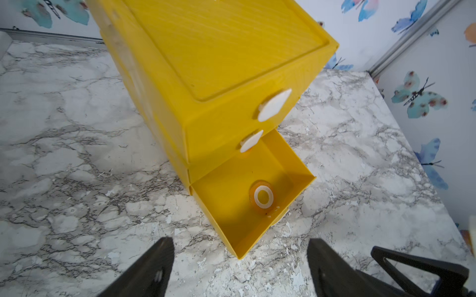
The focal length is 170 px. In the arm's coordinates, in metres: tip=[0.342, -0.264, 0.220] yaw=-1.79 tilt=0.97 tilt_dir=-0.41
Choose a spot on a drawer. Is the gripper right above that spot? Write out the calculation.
Drawer: pixel (270, 163)
Going straight down, the gripper lands at: (206, 243)
Gap right in the image ≈ 0.118 m
Gap up in the image ≈ 0.139 m
Image right, in the arm's axes = (cos(yaw), sin(yaw)) = (cos(-1.79), sin(-1.79)) = (-0.217, -0.976)
Image up, in the arm's axes = (-sin(yaw), cos(yaw)) = (0.976, -0.217)
Move = gap right × image right + gap up × image up = 0.118 × (-0.217, -0.976) + 0.139 × (0.976, -0.217) = (0.110, -0.145) m
Goal = tip + move = (0.342, -0.264) + (0.110, -0.145) = (0.452, -0.409) m
Distance to move = √(0.110² + (-0.145)²) = 0.182 m
Lined up (within 0.02 m)? 0.182 ≥ 0.02, so no
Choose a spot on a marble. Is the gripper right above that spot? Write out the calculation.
Marble: pixel (93, 194)
Going straight down, the gripper lands at: (206, 243)
Gap right in the image ≈ -0.182 m
Gap up in the image ≈ 0.065 m
Image right, in the arm's axes = (cos(yaw), sin(yaw)) = (cos(-1.79), sin(-1.79)) = (-0.217, -0.976)
Image up, in the arm's axes = (-sin(yaw), cos(yaw)) = (0.976, -0.217)
Move = gap right × image right + gap up × image up = -0.182 × (-0.217, -0.976) + 0.065 × (0.976, -0.217) = (0.103, 0.164) m
Goal = tip + move = (0.342, -0.264) + (0.103, 0.164) = (0.445, -0.100) m
Distance to move = √(0.103² + 0.164²) = 0.194 m
Lined up (within 0.02 m)? 0.194 ≥ 0.02, so no
